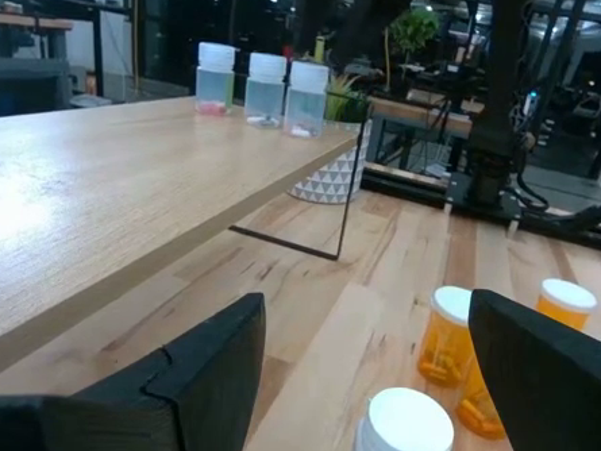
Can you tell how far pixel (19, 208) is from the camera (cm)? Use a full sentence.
The z-distance from the camera to pixel (19, 208) is 18.8cm.

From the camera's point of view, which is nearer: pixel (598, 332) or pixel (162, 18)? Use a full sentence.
In the comparison between pixel (598, 332) and pixel (162, 18), the closer to the camera is pixel (598, 332).

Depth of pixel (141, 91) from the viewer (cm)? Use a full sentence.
The depth of pixel (141, 91) is 410.6cm.

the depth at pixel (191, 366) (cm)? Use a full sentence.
The distance between the camera and pixel (191, 366) comes out to 6.8cm.

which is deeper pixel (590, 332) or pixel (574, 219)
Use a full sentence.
Comparing pixel (574, 219) and pixel (590, 332), the more distant object is pixel (574, 219).

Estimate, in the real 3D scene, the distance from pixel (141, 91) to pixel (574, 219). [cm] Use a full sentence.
The real-world distance between pixel (141, 91) and pixel (574, 219) is approximately 410.3cm.

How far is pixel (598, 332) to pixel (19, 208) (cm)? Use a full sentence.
The Euclidean distance from pixel (598, 332) to pixel (19, 208) measures 51.2cm.

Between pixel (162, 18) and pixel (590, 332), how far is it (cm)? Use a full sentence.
The 3D distance between pixel (590, 332) and pixel (162, 18) comes to 437.6cm.

